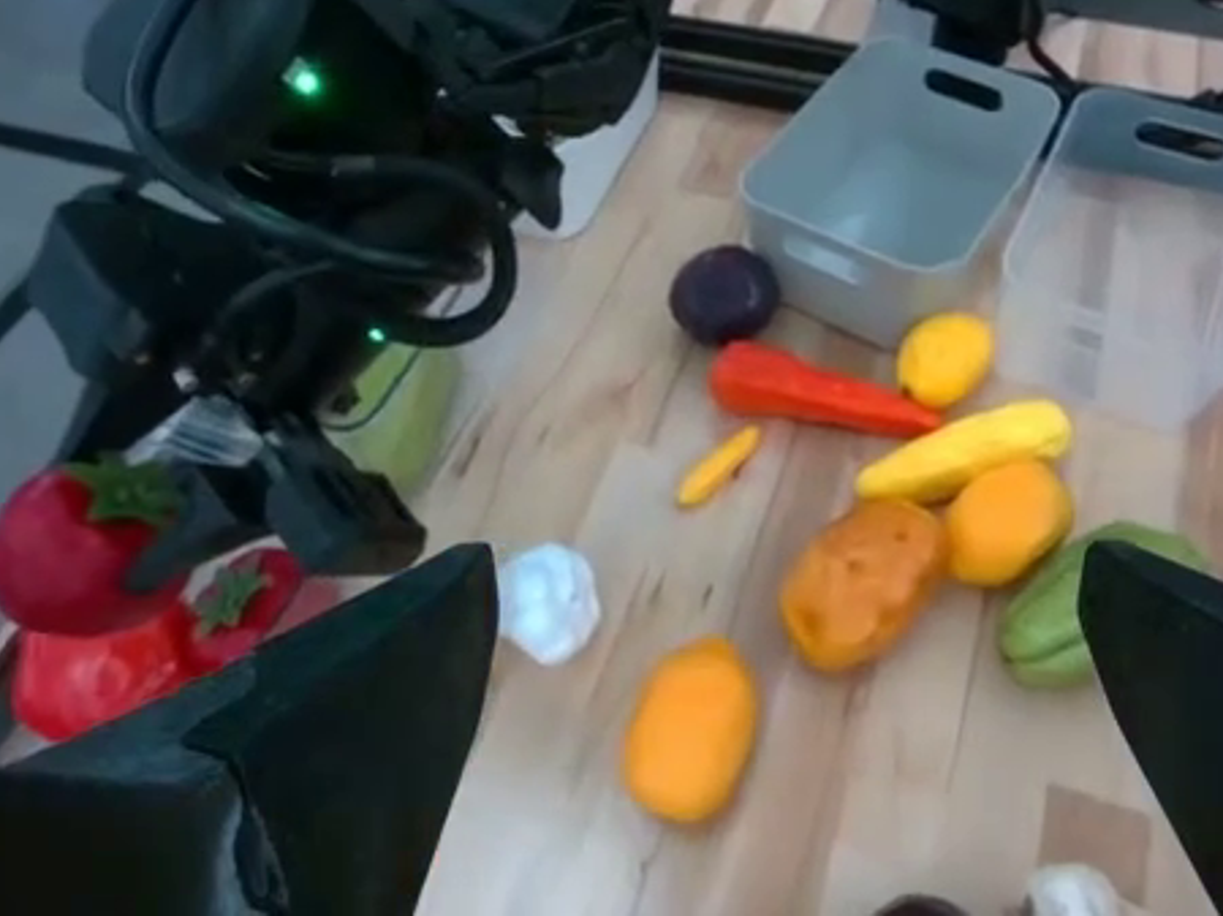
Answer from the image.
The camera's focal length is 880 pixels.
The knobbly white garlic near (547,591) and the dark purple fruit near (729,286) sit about 21 centimeters from each other.
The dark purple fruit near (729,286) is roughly 6 centimeters across.
